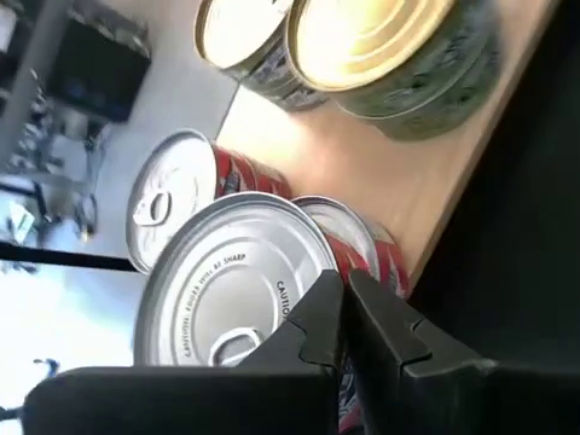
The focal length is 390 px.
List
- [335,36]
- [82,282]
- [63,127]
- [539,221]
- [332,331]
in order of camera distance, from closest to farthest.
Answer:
[332,331] < [335,36] < [539,221] < [82,282] < [63,127]

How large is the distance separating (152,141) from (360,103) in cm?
229.0

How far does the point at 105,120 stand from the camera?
2.544m

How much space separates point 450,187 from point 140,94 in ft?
8.654

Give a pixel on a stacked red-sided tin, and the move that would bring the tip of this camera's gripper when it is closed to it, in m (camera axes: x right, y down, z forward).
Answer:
(224, 284), offset (-0.039, 0.004, 0.035)

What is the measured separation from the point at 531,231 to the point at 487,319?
51mm

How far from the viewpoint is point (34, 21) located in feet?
7.682

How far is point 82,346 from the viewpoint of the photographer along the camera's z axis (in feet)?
7.129

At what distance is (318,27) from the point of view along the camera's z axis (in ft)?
0.572

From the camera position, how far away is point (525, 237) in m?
0.196

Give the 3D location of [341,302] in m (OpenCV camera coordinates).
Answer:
(0.011, 0.018, 0.083)

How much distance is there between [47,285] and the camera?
8.581ft

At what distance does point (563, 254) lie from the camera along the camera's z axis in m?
0.183

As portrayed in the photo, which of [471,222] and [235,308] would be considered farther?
[471,222]

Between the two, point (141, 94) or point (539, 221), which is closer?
point (539, 221)

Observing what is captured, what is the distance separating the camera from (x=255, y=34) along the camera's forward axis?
0.204m

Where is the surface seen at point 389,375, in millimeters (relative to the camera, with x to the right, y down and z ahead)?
(17, 27, 65)

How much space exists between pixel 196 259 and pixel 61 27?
2.679 m
